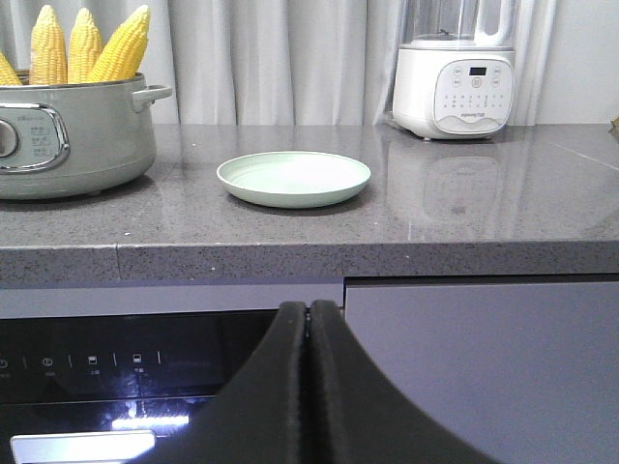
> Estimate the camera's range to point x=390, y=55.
104.3 cm
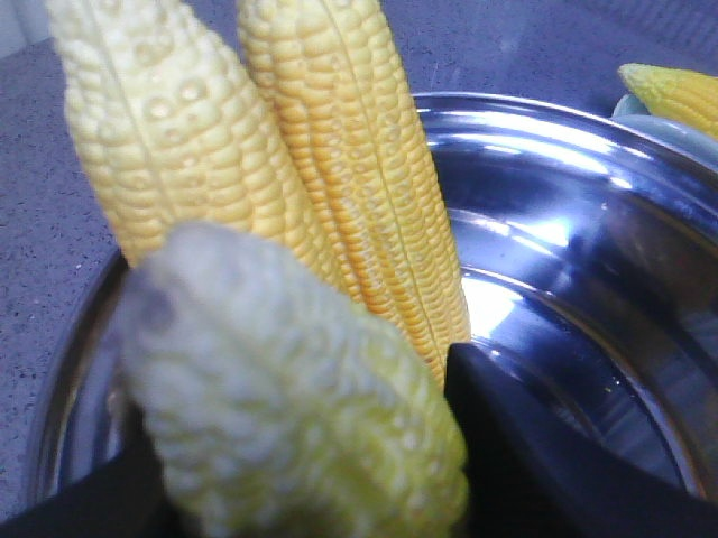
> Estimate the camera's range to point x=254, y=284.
7.0 cm
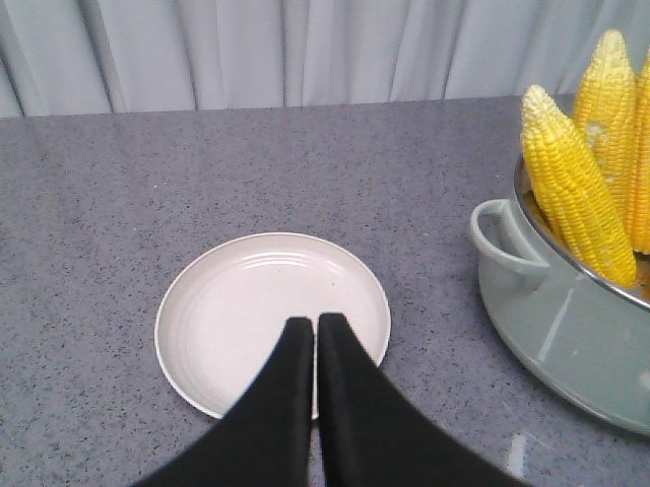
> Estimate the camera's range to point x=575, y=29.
73.1 cm
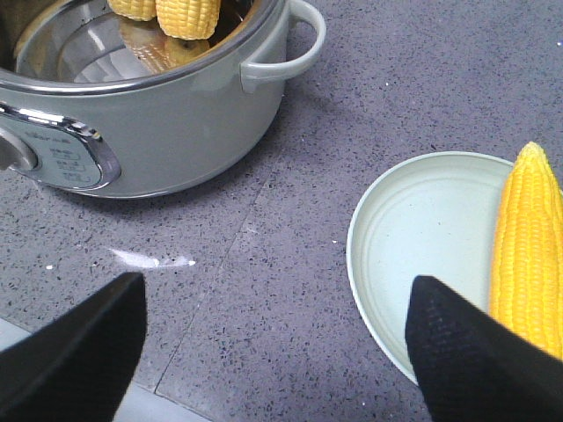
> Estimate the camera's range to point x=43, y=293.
31.8 cm
